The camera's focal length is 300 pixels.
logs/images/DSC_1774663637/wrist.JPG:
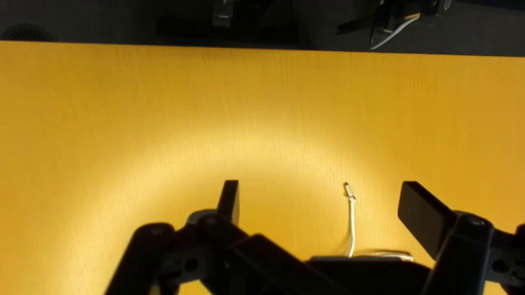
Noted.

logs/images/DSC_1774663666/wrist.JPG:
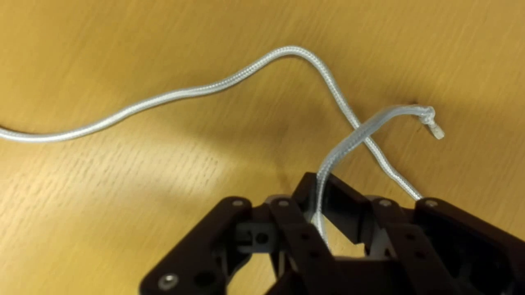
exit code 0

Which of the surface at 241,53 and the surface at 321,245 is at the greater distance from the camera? That's the surface at 241,53.
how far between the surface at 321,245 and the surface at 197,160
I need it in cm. That's roughly 14.0 centimetres.
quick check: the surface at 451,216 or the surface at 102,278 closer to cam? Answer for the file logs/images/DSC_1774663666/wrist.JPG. The surface at 451,216 is closer to the camera.
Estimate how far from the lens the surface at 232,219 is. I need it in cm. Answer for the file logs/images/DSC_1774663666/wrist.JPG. 11.3 centimetres.
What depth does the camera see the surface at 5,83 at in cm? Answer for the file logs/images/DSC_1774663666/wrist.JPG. I'd say 20.4 centimetres.
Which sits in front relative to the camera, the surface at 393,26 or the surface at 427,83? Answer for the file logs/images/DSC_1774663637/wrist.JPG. The surface at 393,26 sits closer.
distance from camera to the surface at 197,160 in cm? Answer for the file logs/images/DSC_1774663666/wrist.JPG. 21.4 centimetres.
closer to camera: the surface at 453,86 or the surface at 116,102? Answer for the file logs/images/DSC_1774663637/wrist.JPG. The closer one is the surface at 116,102.
